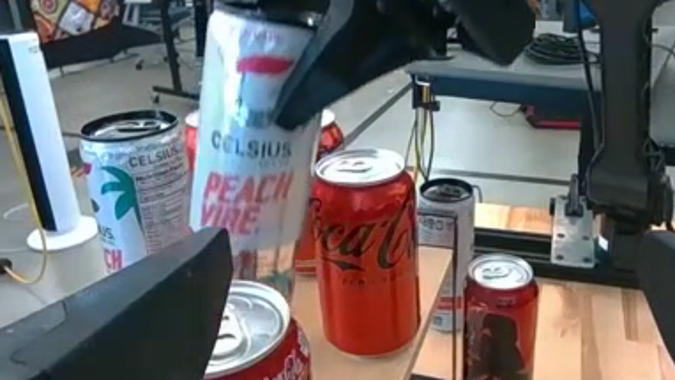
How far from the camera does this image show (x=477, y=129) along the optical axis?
3596 millimetres

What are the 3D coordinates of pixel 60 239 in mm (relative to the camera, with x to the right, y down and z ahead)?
(-1215, 213, 2648)

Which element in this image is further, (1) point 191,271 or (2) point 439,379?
(2) point 439,379

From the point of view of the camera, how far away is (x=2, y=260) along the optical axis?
251.3cm

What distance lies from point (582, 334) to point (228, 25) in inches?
19.83

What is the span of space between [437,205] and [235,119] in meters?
0.329

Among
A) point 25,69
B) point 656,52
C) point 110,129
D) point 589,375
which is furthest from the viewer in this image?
point 25,69

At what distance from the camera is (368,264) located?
0.338 metres

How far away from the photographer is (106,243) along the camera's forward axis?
1.133ft

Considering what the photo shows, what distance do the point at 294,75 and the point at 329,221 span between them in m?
0.114

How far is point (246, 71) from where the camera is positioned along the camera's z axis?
0.245m

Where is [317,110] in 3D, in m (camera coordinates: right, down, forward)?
(-0.009, -0.036, 0.255)

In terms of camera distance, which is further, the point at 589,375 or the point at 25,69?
the point at 25,69

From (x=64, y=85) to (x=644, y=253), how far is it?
209.64 inches

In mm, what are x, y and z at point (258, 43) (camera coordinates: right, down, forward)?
(-33, -62, 240)

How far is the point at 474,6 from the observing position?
7.67 inches

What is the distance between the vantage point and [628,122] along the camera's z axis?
1.776 feet

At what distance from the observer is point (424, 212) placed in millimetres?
552

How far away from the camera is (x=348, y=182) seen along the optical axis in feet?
1.074

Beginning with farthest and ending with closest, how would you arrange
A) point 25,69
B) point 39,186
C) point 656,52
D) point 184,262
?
point 39,186 → point 25,69 → point 656,52 → point 184,262

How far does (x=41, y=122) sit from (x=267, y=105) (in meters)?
2.528

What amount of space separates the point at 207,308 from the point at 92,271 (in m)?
2.539
